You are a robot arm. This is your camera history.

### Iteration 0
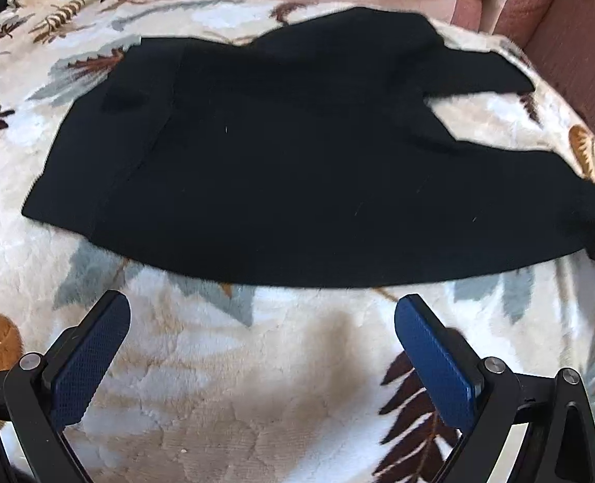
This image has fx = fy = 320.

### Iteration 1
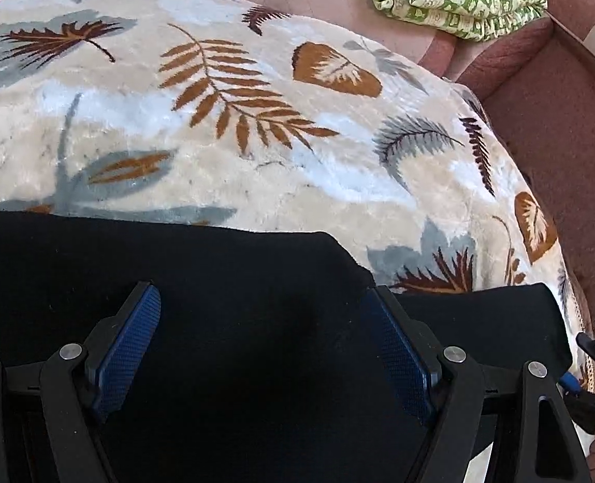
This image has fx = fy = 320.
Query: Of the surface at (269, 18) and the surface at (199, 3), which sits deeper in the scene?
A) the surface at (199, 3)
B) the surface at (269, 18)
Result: B
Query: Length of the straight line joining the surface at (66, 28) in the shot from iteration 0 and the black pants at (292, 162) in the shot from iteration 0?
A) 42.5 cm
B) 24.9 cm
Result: A
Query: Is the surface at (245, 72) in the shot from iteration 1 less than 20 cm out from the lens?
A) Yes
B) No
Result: B
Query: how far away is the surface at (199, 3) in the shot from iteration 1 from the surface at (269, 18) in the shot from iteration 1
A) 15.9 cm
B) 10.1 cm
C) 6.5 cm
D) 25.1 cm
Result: B
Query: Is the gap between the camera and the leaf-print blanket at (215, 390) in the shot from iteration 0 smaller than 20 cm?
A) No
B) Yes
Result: B
